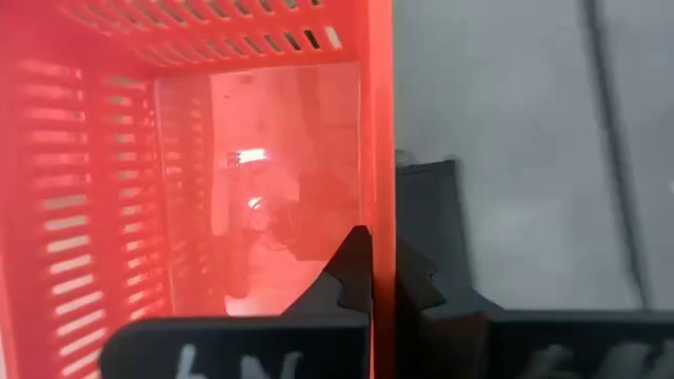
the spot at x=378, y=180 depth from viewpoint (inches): 3.0
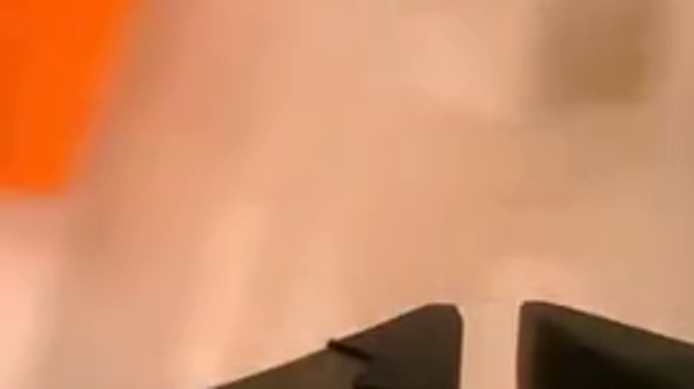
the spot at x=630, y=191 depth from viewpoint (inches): 12.4
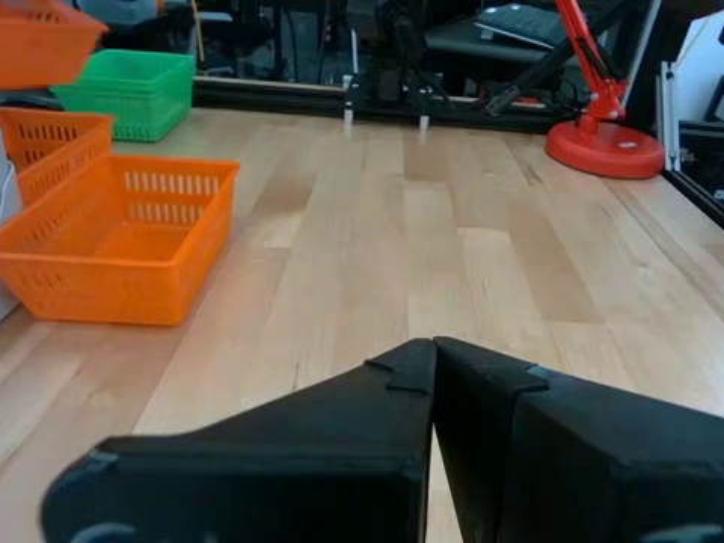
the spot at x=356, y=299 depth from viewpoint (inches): 15.3
